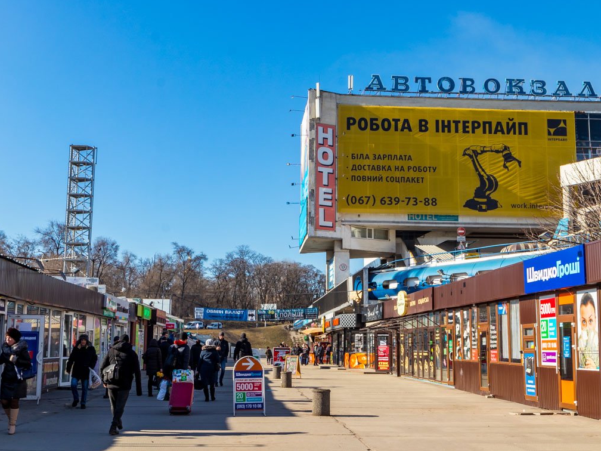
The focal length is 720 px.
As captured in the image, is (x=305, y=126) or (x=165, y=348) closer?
(x=165, y=348)

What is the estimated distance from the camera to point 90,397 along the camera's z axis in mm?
19761

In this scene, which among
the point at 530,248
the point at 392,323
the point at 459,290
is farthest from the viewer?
the point at 530,248

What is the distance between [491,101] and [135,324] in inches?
1704

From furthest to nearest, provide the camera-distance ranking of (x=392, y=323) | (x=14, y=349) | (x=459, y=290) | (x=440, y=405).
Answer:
1. (x=392, y=323)
2. (x=459, y=290)
3. (x=440, y=405)
4. (x=14, y=349)

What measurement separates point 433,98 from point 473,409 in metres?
53.0

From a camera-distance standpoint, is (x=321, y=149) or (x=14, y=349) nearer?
(x=14, y=349)

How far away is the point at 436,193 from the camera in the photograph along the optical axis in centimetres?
6462

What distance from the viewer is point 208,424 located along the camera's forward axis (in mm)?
13491

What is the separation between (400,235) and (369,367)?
25.5 m

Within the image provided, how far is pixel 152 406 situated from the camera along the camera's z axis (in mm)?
17371

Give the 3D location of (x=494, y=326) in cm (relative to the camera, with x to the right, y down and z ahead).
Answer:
(561, 292, 2095)

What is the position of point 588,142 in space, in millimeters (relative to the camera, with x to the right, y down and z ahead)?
(26600, -7698, 67153)

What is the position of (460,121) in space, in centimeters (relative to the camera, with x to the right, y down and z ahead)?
(1458, -948, 6580)

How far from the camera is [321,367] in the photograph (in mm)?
50816

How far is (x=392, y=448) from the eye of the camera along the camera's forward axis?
10.5 meters

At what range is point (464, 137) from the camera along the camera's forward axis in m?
65.4

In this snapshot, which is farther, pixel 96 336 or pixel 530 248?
pixel 530 248

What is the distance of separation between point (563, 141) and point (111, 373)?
61954 mm

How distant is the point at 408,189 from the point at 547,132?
14.1 metres

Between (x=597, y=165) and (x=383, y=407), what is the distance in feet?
103

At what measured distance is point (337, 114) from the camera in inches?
2573

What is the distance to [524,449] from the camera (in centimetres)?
1054
